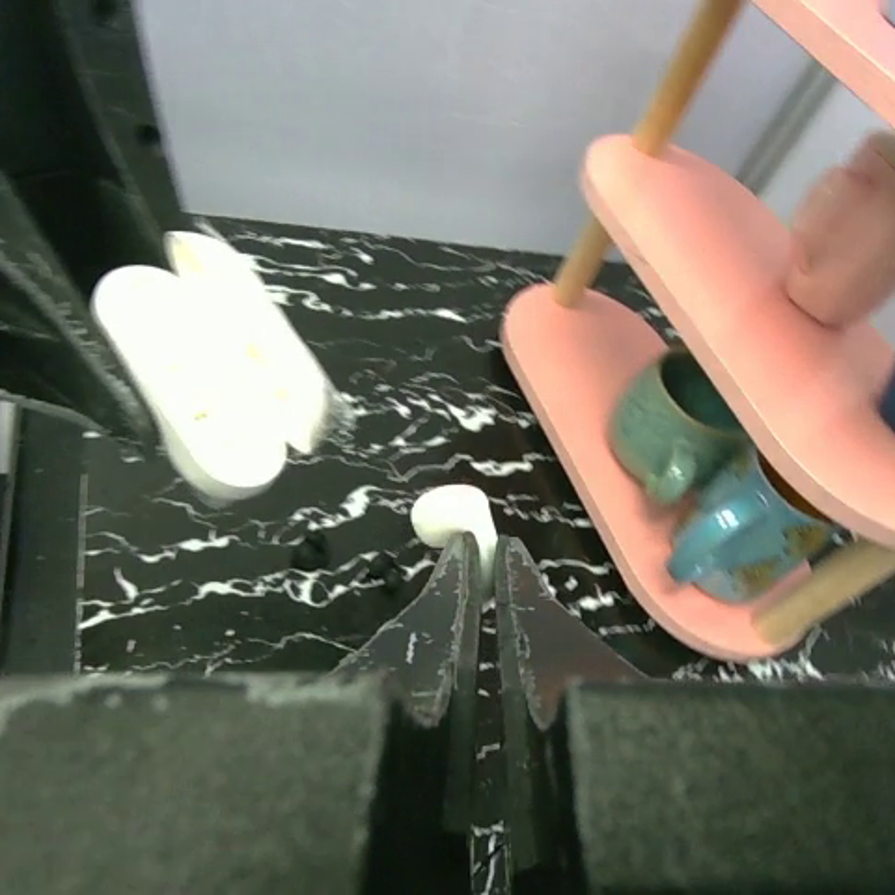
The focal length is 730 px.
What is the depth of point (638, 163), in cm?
57.9
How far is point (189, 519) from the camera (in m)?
0.47
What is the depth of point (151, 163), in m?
0.20
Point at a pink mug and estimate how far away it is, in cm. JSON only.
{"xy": [884, 209], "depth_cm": 44.2}
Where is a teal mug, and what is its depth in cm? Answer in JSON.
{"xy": [672, 427], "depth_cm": 53.6}
